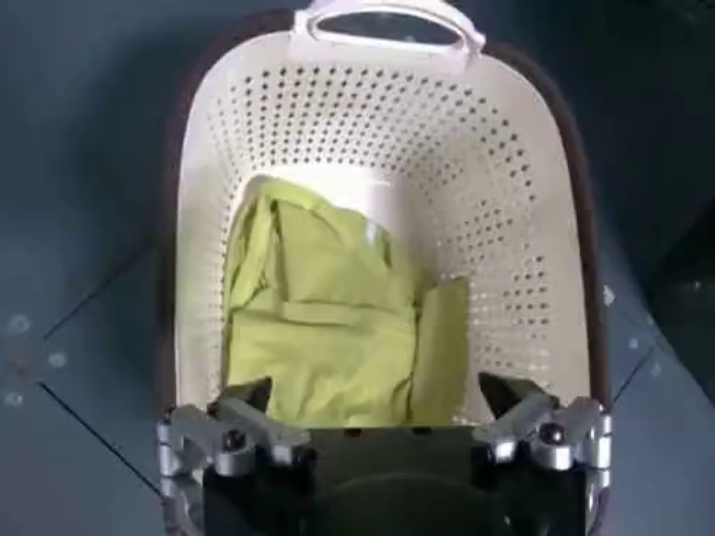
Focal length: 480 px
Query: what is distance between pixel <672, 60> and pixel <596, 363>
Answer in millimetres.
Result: 582 mm
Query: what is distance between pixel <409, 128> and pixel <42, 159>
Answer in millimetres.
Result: 362 mm
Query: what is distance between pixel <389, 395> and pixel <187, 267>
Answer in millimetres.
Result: 272 mm
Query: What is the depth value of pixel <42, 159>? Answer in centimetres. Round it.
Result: 47 cm
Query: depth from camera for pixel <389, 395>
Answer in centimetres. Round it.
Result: 51 cm
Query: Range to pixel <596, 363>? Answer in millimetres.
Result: 355 mm
